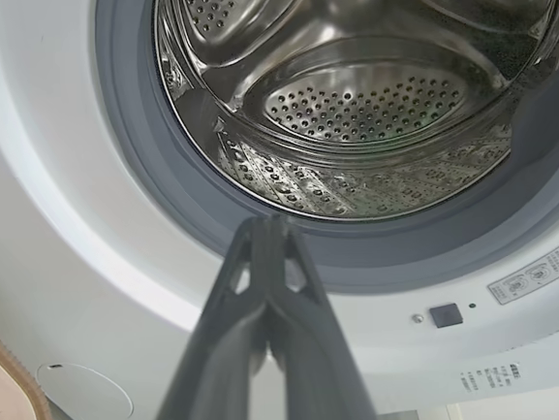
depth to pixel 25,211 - 38.6 centimetres
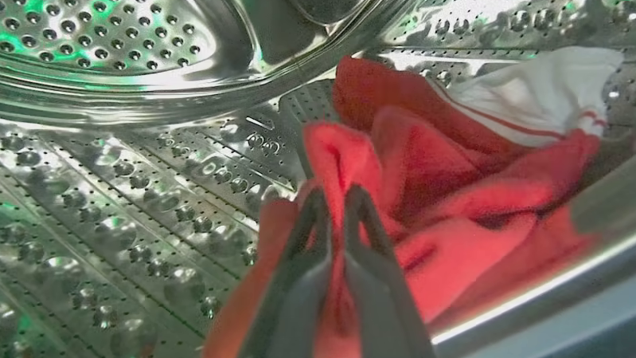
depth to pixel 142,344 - 18.7 centimetres
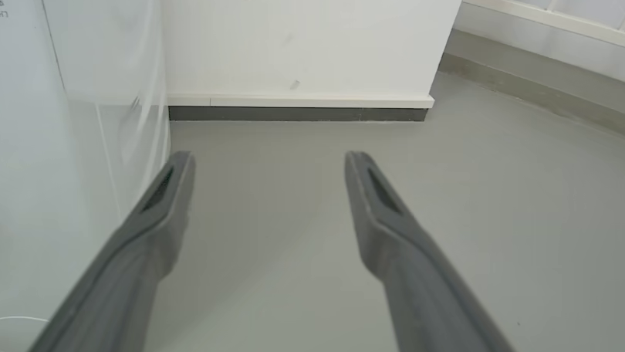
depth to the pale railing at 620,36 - 127.0 centimetres
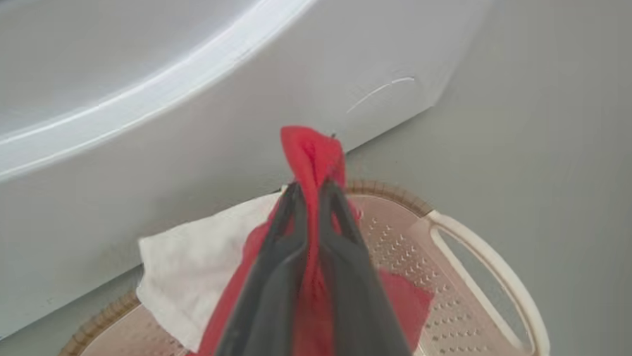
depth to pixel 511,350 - 24.8 centimetres
